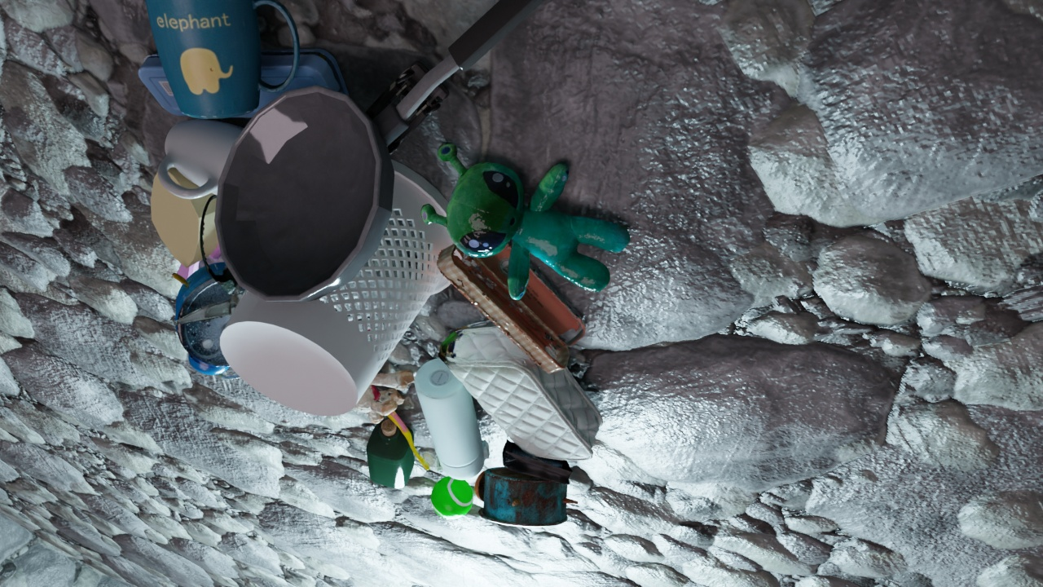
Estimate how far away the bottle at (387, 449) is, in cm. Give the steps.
Edge pixels: (388, 418), (388, 487)
True span parallel to the image plane ≈ 10.1 cm
Span in the image = 487 − 418 = 69 px
Focal length ≈ 750 px
Distance from the camera = focal length × true span / span in the image = 750 × 10.1 / 69 = 109.8 cm
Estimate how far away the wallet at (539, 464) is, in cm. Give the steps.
Edge pixels: (502, 453), (569, 477)
True span parallel to the image plane ≈ 9.4 cm
Span in the image = √((569 − 502)² + (477 − 453)²) = 71 px
Distance from the camera = focal length × true span / span in the image = 750 × 9.4 / 71 = 99.3 cm
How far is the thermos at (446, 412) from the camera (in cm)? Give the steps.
Edge pixels: (433, 359), (471, 479)
True span parallel to the image plane ≈ 16.6 cm
Span in the image = √((471 − 433)² + (479 − 359)²) = 126 px
Distance from the camera = focal length × true span / span in the image = 750 × 16.6 / 126 = 98.8 cm
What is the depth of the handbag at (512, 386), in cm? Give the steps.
Edge pixels: (467, 327), (585, 459)
True span parallel to the image plane ≈ 20.8 cm
Span in the image = √((585 − 467)² + (459 − 327)²) = 177 px
Distance from the camera = focal length × true span / span in the image = 750 × 20.8 / 177 = 88.1 cm
